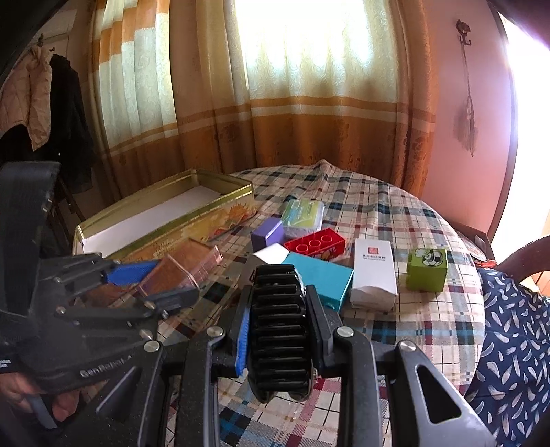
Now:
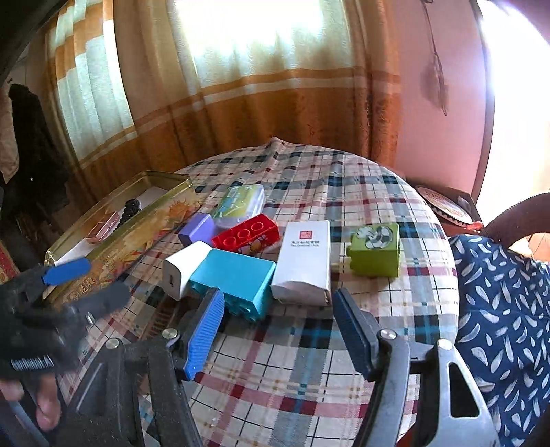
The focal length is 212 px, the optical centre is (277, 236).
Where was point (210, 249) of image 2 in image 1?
[288, 253]
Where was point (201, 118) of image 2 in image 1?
[246, 128]
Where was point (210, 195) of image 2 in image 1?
[265, 204]
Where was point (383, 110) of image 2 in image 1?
[418, 147]
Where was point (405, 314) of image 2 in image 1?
[449, 320]
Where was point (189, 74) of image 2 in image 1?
[239, 83]
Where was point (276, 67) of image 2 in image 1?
[325, 92]
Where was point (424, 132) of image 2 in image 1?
[451, 172]
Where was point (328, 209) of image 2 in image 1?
[380, 232]
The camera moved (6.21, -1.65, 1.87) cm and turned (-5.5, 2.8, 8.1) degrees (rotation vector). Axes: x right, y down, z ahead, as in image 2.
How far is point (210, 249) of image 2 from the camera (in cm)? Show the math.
In image 1: (288, 253)
Lens distortion: small
Corrected for the turn = (288, 253) rotated by (5.5, -2.8, -8.1) degrees = (278, 232)
Parallax in x = 278 - 210 = 68 px
Pixels from centre = 278 - 277 = 1 px
Depth = (focal length * move right - pixels from centre * move ahead) / parallax = (212 * 6.21 - 1 * 1.87) / 68 = (1316.52 - 1.87) / 68 = 1314.65 / 68 = 19.3 cm
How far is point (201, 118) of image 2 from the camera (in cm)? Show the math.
In image 1: (246, 128)
Lens distortion: too large to triangulate
Estimated depth ~ 64.3 cm
